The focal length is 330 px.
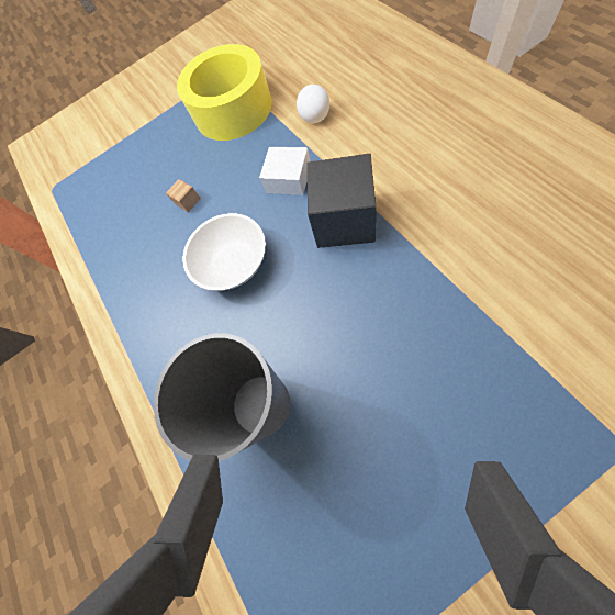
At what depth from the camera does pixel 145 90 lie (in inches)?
19.42

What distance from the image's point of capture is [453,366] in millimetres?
282

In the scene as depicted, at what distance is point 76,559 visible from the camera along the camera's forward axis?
1.142 m

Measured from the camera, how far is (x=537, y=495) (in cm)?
24.1

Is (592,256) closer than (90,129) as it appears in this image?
Yes

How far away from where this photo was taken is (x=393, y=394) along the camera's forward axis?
0.282 m

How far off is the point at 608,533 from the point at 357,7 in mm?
655

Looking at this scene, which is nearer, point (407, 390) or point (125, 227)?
point (407, 390)

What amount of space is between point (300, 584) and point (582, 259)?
361 millimetres

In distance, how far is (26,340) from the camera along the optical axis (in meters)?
1.462

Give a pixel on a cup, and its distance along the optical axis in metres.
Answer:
(219, 398), 0.276 metres

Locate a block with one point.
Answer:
(286, 170)

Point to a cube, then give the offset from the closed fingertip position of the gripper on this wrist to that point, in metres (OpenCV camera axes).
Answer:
(342,201), offset (0.018, -0.153, 0.177)

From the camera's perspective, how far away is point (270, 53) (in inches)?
18.56

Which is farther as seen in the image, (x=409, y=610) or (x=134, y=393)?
(x=134, y=393)

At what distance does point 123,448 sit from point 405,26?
148.2 centimetres

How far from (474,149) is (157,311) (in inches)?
15.20

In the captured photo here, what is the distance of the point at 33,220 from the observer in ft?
4.282

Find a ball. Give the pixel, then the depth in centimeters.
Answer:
(313, 103), 37.5 centimeters

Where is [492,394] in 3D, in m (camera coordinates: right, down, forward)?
(0.152, 0.072, 0.269)

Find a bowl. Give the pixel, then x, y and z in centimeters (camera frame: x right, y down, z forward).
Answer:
(224,252), at (-9.1, -6.1, 36.0)

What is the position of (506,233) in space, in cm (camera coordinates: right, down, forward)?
(19.2, -7.2, 31.5)
